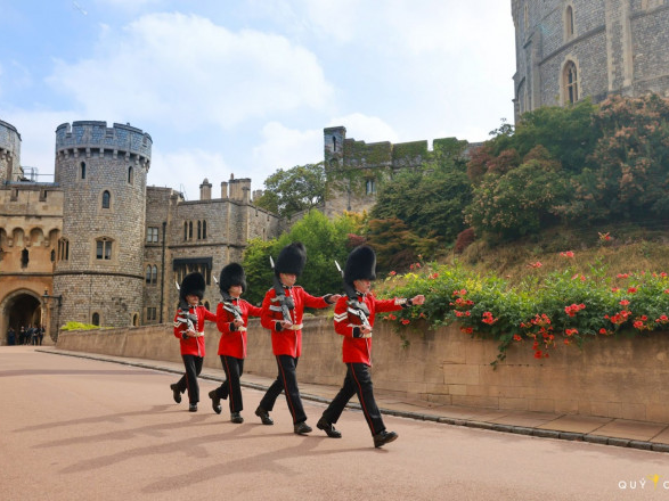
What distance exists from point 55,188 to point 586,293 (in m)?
49.8

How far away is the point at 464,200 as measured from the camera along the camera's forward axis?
38041 mm

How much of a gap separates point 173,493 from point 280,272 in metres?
3.81

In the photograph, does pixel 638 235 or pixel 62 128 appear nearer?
pixel 638 235

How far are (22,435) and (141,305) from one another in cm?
4842

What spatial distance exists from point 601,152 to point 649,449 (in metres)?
24.4

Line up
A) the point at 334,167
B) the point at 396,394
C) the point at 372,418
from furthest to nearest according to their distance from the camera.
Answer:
the point at 334,167 > the point at 396,394 > the point at 372,418

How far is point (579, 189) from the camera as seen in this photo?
29.1 metres

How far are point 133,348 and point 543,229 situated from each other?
19.2 meters

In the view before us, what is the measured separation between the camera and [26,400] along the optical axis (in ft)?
34.6

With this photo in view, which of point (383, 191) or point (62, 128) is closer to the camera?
point (383, 191)

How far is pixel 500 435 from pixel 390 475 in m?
3.48

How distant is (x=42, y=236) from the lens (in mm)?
52029

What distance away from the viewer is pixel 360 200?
61656 millimetres

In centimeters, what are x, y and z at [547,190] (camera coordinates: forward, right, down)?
(2963, 949, -267)

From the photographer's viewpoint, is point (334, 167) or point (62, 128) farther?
point (334, 167)

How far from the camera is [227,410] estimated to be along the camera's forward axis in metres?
10.4

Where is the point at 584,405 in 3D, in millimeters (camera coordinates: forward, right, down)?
(9739, 3658, 2280)

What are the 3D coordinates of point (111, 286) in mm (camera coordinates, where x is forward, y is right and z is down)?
(51189, -17004, 2734)

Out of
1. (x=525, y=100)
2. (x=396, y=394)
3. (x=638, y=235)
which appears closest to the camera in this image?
(x=396, y=394)

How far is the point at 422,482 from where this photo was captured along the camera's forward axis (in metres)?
5.60

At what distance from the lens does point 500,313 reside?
10.6m

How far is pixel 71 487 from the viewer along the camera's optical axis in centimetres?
519
